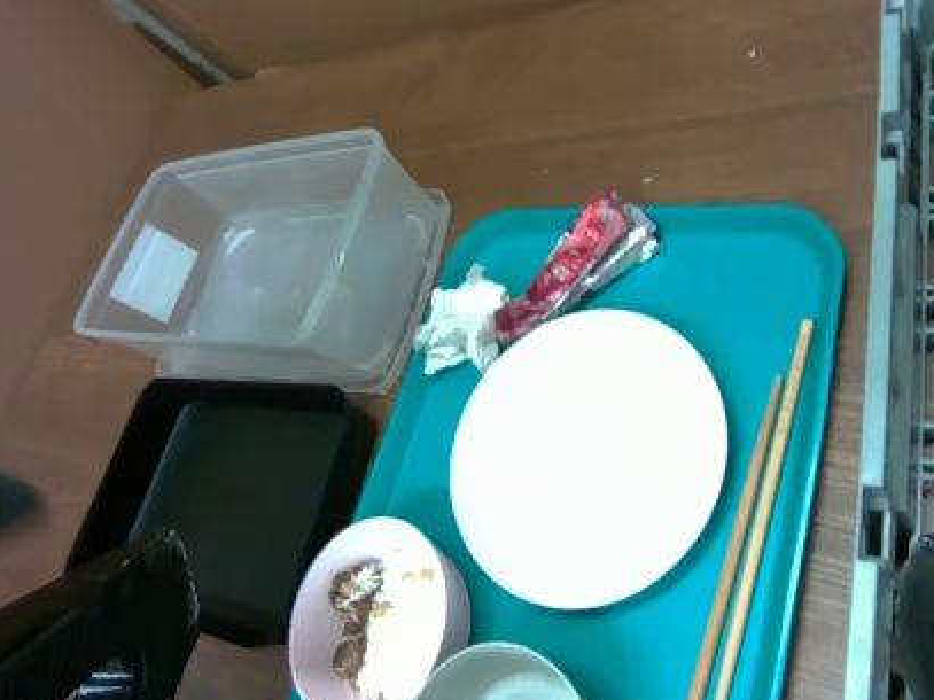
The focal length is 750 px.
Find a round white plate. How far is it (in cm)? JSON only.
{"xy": [590, 430], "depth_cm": 47.7}
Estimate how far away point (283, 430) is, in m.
0.626
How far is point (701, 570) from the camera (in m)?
0.409
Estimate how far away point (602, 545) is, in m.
0.436
